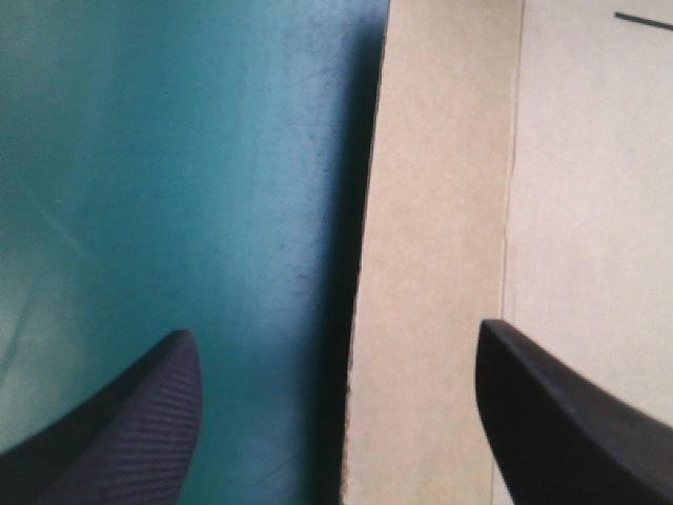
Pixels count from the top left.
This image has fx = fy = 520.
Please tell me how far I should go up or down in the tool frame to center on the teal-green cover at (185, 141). 2.1 cm up
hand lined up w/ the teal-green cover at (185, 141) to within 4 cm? No
